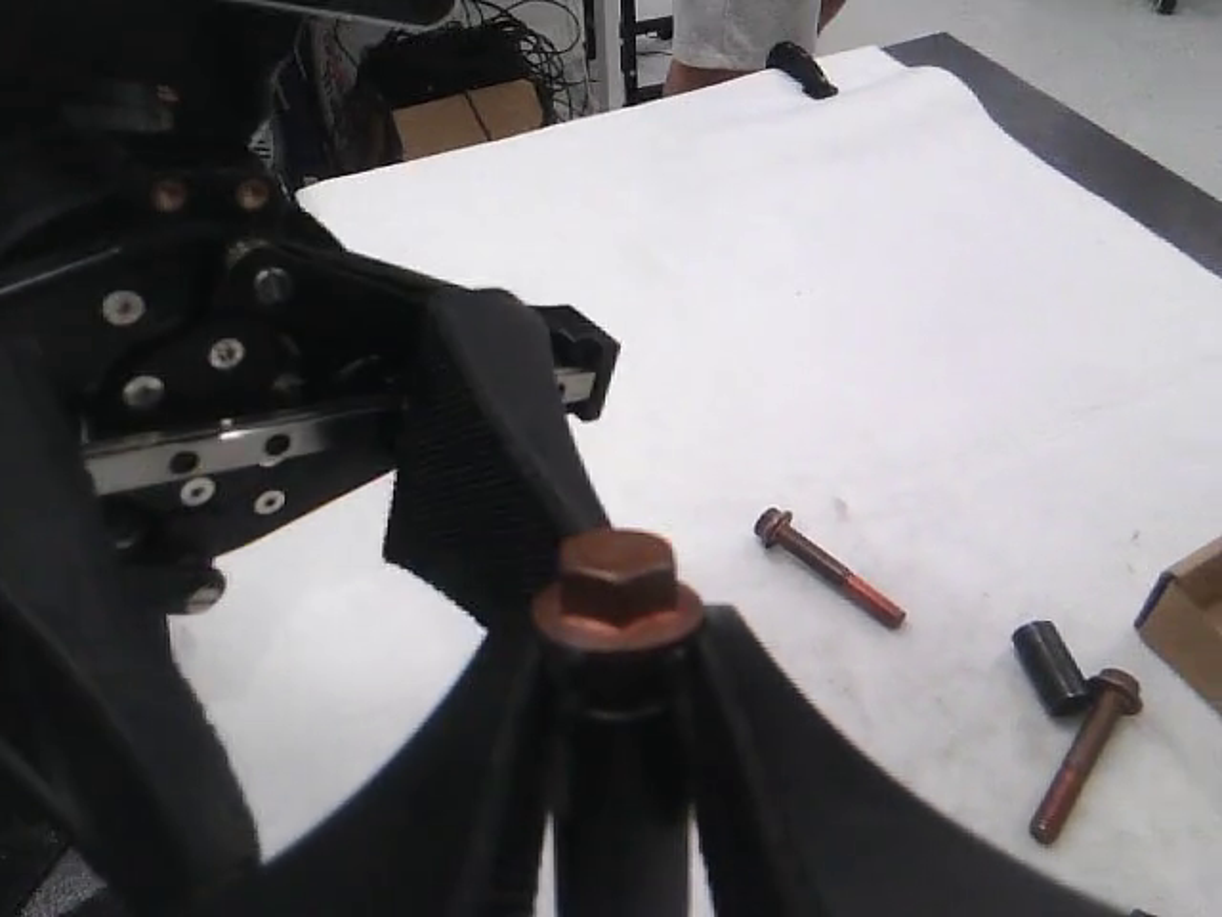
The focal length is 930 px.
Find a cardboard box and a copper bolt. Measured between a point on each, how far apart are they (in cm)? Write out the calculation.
Cardboard box: at (493, 113), depth ≈ 194.3 cm
Copper bolt: at (1117, 692), depth ≈ 36.2 cm
Difference across the image ≈ 85.7 cm
Depth difference = 194.3 - 36.2 = 158.1 cm
Distance = √(difference across the image² + depth difference²) = √(85.7² + 158.1²) = 179.8 cm
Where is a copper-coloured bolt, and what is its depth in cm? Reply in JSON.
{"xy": [617, 600], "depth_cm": 10.6}
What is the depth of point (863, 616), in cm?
40.7
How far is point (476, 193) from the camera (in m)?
0.66
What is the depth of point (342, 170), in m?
2.01
